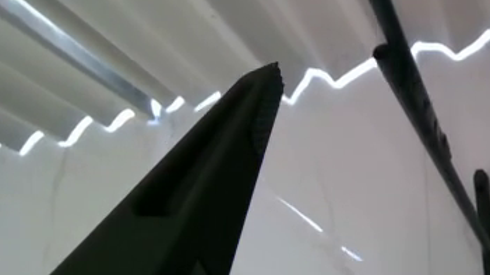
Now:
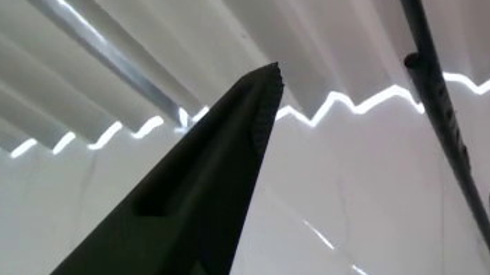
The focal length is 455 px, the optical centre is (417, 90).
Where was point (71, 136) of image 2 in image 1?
[39, 134]
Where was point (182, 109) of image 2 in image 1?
[154, 101]
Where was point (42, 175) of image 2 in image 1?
[12, 176]
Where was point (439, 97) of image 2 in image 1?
[412, 88]
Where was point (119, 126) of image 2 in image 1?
[89, 121]
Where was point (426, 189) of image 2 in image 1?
[410, 172]
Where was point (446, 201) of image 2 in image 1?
[430, 184]
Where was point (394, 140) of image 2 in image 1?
[375, 124]
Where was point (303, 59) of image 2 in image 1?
[277, 45]
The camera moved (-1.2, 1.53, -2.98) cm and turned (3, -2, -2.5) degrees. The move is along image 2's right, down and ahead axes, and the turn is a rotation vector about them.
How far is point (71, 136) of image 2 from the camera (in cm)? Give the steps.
In image 1: (39, 134)
Lens distortion: too large to triangulate
Depth by eye ≈ 171.8 cm
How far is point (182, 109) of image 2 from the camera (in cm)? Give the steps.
In image 1: (154, 101)
Lens distortion: small
Without the rotation = (154, 101) rotated by (-3, 2, 2.5) degrees = (174, 113)
Parallax in x = 174 - 182 = -8 px, too small to triangulate
Depth by eye ≈ 162.9 cm
